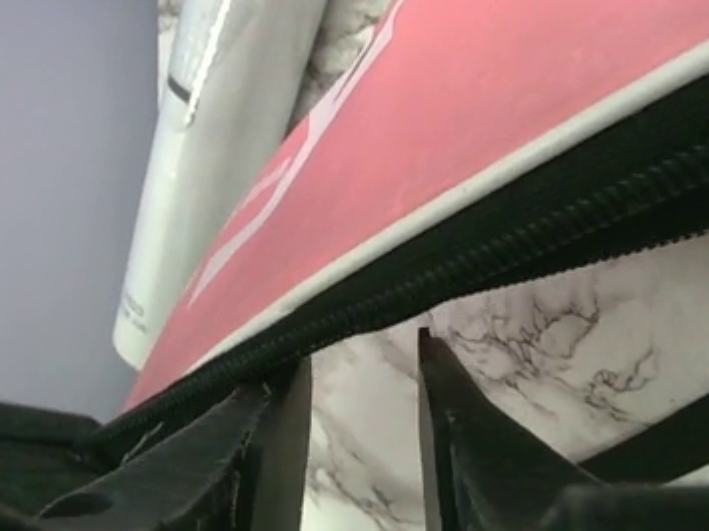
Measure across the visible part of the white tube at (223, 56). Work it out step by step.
True size ≈ 6.0 cm
Edge pixels: (177, 43), (299, 79)
Size in the image = sqrt((299 - 177)^2 + (79 - 43)^2) = 127 px
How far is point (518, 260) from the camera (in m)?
0.104
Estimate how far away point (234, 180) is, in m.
0.408
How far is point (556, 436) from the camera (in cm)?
29.4
